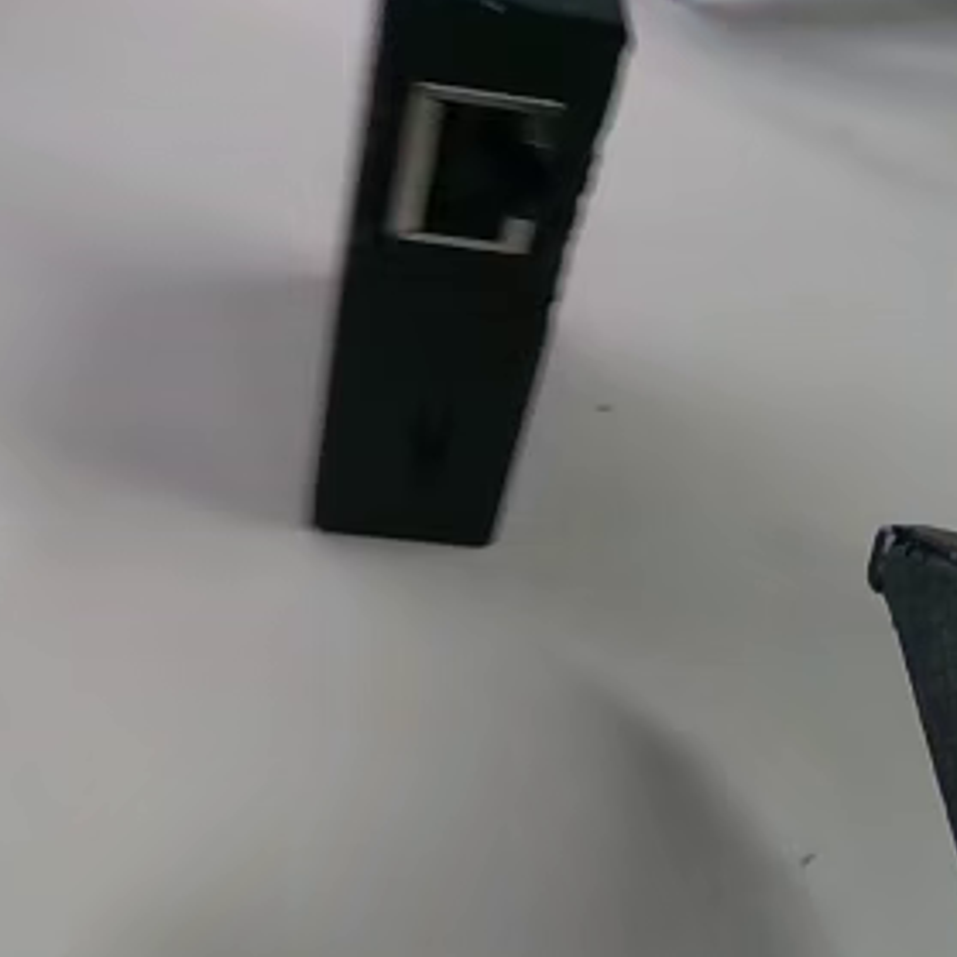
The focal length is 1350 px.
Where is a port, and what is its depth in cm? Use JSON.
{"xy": [475, 162], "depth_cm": 11.5}
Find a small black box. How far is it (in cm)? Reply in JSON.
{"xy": [505, 36], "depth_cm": 10.7}
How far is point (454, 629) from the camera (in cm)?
14.0
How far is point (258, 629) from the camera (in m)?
0.14
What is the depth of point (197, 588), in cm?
14.0
